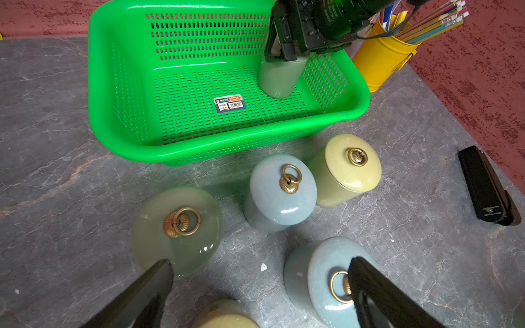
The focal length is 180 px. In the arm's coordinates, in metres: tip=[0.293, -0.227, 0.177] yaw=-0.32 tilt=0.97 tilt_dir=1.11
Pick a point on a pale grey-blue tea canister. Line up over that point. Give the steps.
Pale grey-blue tea canister: at (279, 202)
Where the gripper would land: (234, 267)
Offset right in the picture ≈ 0.037 m
Offset up in the picture ≈ 0.057 m
Picture right, in the arm's axes = (cos(yaw), sin(yaw)) = (cos(-0.32), sin(-0.32)) = (0.949, -0.315)
Picture up, in the arm's axes = (-sin(yaw), cos(yaw)) = (0.315, 0.949)
Move = offset right * picture right + offset up * picture up = 0.037 * (0.949, -0.315) + 0.057 * (0.315, 0.949) = (0.053, 0.042) m
Target = tip + move = (0.293, -0.227) + (0.053, 0.042) = (0.346, -0.185) m
Length of the move = sqrt(0.053^2 + 0.042^2) = 0.068 m
Lined up already (within 0.02 m)? 0.068 >= 0.02, so no
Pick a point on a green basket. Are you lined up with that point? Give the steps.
Green basket: at (174, 53)
Where the gripper would land: (234, 267)
Offset right in the picture ≈ -0.134 m
Offset up in the picture ≈ 0.327 m
Picture right, in the arm's axes = (cos(yaw), sin(yaw)) = (cos(-0.32), sin(-0.32)) = (0.949, -0.315)
Picture up, in the arm's axes = (-sin(yaw), cos(yaw)) = (0.315, 0.949)
Move = offset right * picture right + offset up * picture up = -0.134 * (0.949, -0.315) + 0.327 * (0.315, 0.949) = (-0.024, 0.353) m
Target = tip + move = (0.293, -0.227) + (-0.024, 0.353) = (0.269, 0.126) m
Length of the move = sqrt((-0.024)^2 + 0.353^2) = 0.354 m
Lined up (within 0.02 m)? 0.354 >= 0.02, so no
